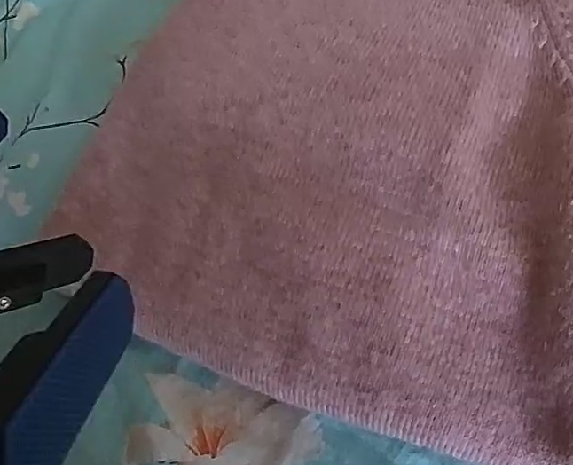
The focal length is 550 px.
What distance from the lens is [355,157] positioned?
171 mm

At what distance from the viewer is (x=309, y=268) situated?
0.161 meters

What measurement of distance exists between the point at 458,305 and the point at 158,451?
0.112m

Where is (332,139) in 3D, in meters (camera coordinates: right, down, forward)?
(0.015, -0.030, 0.177)

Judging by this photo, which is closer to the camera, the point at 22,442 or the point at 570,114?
the point at 22,442

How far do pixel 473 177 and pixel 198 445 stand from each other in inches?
4.95

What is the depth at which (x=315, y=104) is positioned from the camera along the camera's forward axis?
0.184 m

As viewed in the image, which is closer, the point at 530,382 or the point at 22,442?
the point at 22,442

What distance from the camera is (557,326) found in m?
0.129

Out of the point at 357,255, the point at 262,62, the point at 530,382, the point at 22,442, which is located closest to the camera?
the point at 22,442

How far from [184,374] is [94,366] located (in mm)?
94

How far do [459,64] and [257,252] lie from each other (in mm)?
95

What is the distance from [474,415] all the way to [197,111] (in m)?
0.144

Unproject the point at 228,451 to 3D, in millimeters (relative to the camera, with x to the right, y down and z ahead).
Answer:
(-21, 74, 171)

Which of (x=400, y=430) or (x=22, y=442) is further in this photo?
(x=400, y=430)

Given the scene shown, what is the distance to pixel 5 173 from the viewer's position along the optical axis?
27.6 cm

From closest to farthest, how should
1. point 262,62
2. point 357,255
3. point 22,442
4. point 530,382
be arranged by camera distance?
point 22,442 → point 530,382 → point 357,255 → point 262,62

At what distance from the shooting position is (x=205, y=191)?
18.6 centimetres

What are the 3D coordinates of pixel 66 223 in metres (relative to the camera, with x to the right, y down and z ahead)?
(-0.093, -0.001, 0.216)

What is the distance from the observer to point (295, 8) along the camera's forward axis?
0.210 metres

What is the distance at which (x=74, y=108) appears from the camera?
0.294 metres

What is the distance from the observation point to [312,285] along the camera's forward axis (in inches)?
6.23

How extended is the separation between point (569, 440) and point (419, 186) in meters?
0.086
